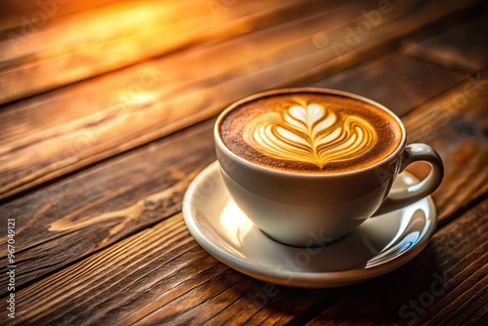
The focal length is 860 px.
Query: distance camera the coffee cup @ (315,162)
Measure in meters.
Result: 0.48 meters
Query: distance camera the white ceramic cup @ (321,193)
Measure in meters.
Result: 0.46 meters
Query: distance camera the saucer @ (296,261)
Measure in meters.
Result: 0.49 meters
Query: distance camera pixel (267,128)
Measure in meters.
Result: 0.51 meters
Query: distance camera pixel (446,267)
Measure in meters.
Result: 0.49 meters
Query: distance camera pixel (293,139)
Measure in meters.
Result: 0.50 meters
